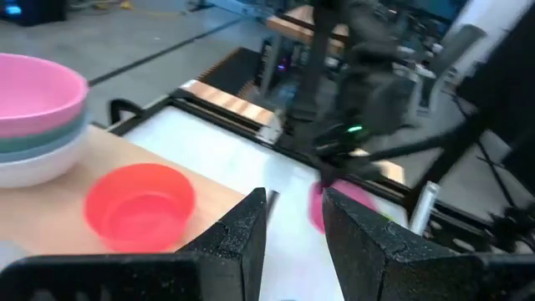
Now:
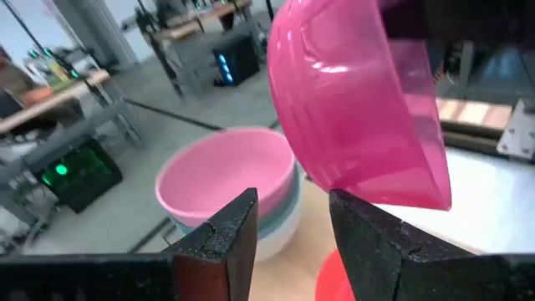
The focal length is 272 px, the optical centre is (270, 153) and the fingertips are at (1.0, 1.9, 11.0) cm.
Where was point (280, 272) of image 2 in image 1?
[51, 198]
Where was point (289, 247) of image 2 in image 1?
[65, 176]
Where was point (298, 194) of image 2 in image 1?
[80, 128]
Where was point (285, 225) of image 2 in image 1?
[58, 152]
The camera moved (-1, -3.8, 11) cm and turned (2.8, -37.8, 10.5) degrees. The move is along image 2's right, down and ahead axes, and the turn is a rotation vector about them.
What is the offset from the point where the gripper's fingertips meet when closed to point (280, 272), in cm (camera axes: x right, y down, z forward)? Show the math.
In image 1: (51, 198)
Lens distortion: small
With the camera's turn undone = (51, 198) rotated by (-2.8, 37.8, -10.5) degrees = (273, 217)
Parallax in y = 217 - 272 = -55 px
Pixels from centre = 217 - 153 = 64 px
Depth = (focal length * move down - pixels from centre * move ahead) / parallax = (272 * (-3.8) - 64 * 11) / (-55) = (-1033.6 - 704) / (-55) = -1737.6 / (-55) = 31.6 cm
Right of the camera = (x - centre x) * depth / focal length = (280 - 270) * 31.6 / 272 = 1.2 cm
Down from the camera = (y - centre y) * depth / focal length = (272 - 153) * 31.6 / 272 = 13.8 cm
Offset = (right, down, depth) - fingertips = (1.2, 13.8, 31.6) - (1.0, 1.9, 11.0) = (0.2, 11.9, 20.6) cm
Between the fingers? no
